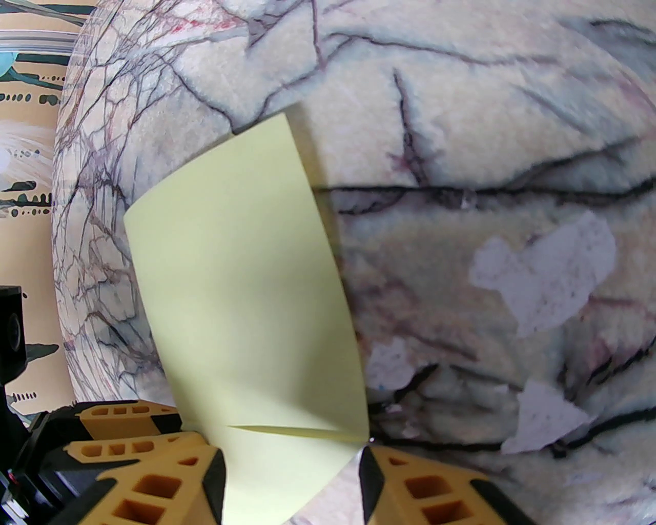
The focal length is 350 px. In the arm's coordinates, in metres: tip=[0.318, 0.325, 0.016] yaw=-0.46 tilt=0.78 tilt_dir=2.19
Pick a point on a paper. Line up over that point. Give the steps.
Paper: pixel (240, 285)
Where the gripper would land: (332, 418)
Gap right in the image ≈ -0.038 m
Gap up in the image ≈ 0.038 m
Image right, in the arm's axes = (cos(yaw), sin(yaw)) = (cos(-0.46), sin(-0.46)) = (0.896, -0.444)
Image up, in the arm's axes = (-sin(yaw), cos(yaw)) = (0.444, 0.896)
Move = gap right × image right + gap up × image up = -0.038 × (0.896, -0.444) + 0.038 × (0.444, 0.896) = (-0.017, 0.051) m
New position = tip + move = (0.318, 0.325) + (-0.017, 0.051) = (0.301, 0.376) m
Distance to move = √((-0.017)² + 0.051²) = 0.054 m
Lined up before moving (within 0.02 m)? 0.054 ≥ 0.02, so no
